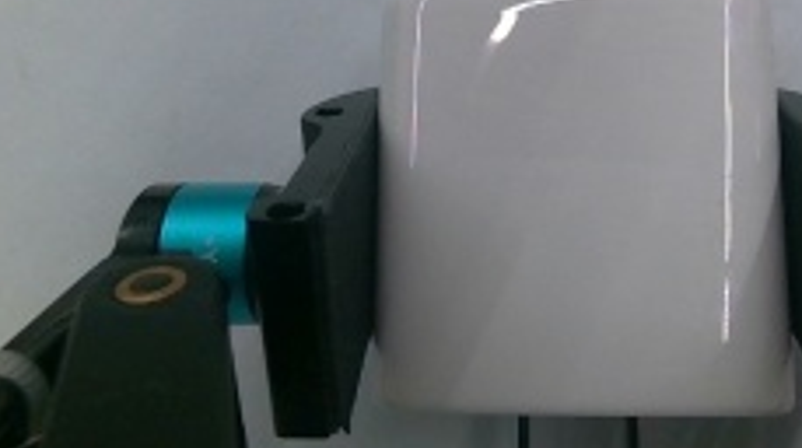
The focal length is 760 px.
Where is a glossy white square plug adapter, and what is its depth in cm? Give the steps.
Position in the image: (583, 295)
Edge pixels: (383, 199), (779, 199)
Size in the image = 779 - 383 = 396 px
True size ≈ 4.1 cm
Depth = focal length · true size / size in the image = 760 · 4.1 / 396 = 7.9 cm
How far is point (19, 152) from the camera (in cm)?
11.9
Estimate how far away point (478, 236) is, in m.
0.076
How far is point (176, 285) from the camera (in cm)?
6.5
